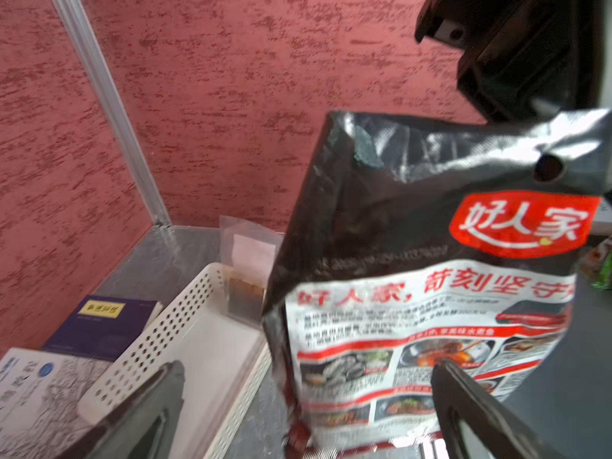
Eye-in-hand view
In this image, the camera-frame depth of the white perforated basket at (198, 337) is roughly 52.7 centimetres.
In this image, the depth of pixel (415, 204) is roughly 7.7 centimetres.
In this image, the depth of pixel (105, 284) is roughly 63.3 centimetres.
